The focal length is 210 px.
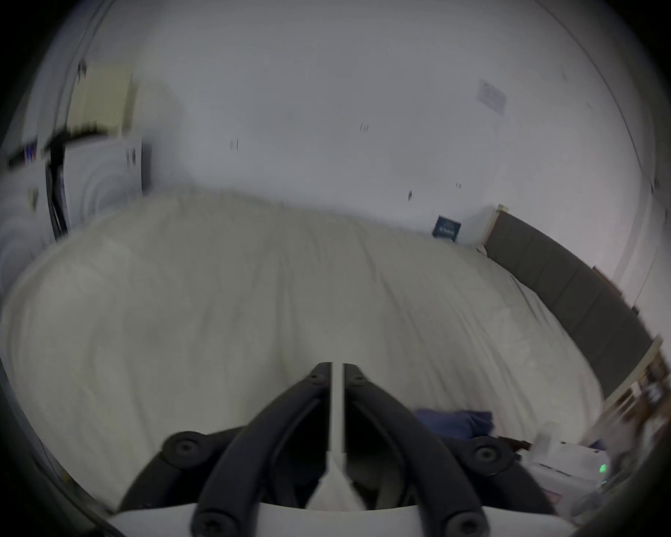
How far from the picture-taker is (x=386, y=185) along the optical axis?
1044 millimetres

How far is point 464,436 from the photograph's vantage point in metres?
0.198

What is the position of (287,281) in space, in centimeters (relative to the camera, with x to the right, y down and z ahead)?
(-10.2, 2.9, 44.1)

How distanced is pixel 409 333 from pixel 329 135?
3.154 ft

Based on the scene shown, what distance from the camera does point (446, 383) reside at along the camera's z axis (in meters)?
0.309

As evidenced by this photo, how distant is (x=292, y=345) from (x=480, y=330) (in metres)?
0.472

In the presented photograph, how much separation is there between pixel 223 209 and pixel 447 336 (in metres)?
0.836

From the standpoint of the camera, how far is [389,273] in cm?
58.3

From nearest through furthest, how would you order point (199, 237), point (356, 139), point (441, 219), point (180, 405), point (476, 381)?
point (180, 405), point (476, 381), point (199, 237), point (356, 139), point (441, 219)

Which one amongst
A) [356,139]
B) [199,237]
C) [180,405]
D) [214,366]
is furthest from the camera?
[356,139]

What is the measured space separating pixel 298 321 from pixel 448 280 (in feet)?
1.753

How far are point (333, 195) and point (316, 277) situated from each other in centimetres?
72.0

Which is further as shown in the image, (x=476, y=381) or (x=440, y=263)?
(x=440, y=263)

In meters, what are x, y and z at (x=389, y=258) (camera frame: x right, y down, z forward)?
(0.177, -0.034, 0.672)

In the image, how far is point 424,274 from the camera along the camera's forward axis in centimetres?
63.1

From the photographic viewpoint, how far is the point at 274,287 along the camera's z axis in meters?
0.413

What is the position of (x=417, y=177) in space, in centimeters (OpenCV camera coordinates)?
(44.1, -49.6, 101.8)

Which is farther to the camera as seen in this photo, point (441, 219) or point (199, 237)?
point (441, 219)

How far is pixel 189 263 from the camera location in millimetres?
404

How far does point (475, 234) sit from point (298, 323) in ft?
4.371

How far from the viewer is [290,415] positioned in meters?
0.062

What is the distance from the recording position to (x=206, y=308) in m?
0.323

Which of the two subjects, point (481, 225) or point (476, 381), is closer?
point (476, 381)
